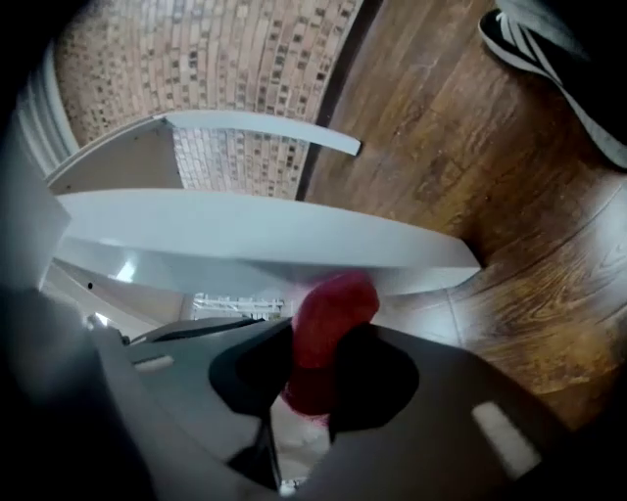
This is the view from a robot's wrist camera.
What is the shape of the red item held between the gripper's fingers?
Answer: It has a rounded, irregular, lumpy shape.
Is the point at (416, 158) more in the foreground than the point at (360, 185)?
Answer: yep
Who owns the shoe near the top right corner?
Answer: The photo can't tell us who owns the shoe.
Next, the distance between the point at (276, 143) and the red-pink cloth near (331, 308). Give it in millimetres.
Answer: 1130 mm
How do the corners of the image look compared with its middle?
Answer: Darker, with heavy vignetting
What distance separates the point at (192, 150) from the point at (360, 185) (millimetres)?
Answer: 1214 mm
